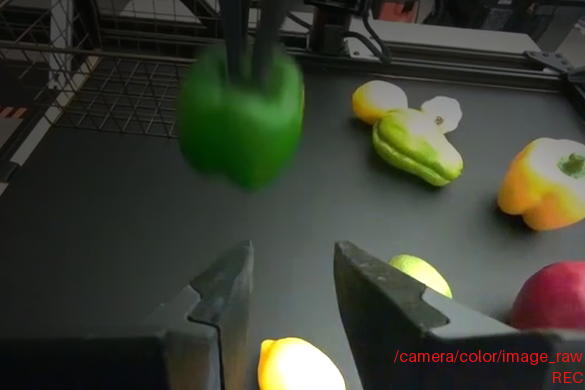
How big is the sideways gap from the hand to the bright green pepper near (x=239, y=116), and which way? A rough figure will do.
Left: 2 centimeters.
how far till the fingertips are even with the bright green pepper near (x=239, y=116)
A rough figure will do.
9 centimeters.
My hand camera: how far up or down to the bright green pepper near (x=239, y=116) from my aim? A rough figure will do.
Up: 3 centimeters.
